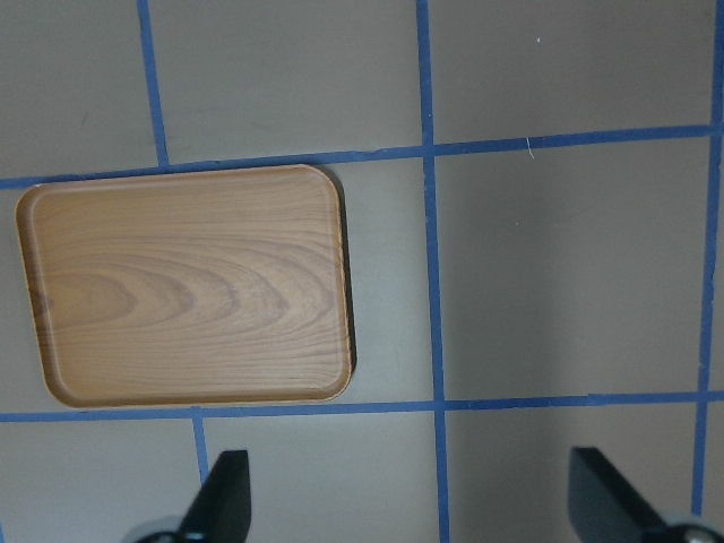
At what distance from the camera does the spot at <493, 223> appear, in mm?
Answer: It's about 470 millimeters away.
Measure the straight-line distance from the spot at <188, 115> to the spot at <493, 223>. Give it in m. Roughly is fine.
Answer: 0.29 meters
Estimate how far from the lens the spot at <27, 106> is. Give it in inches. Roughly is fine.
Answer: The camera is 19 inches from the spot at <27, 106>.
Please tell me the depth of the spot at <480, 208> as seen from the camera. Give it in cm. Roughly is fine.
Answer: The spot at <480, 208> sits about 47 centimeters away.
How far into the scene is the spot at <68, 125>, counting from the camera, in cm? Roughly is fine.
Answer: Somewhere near 48 centimeters.
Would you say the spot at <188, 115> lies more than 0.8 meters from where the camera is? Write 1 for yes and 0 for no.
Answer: 0
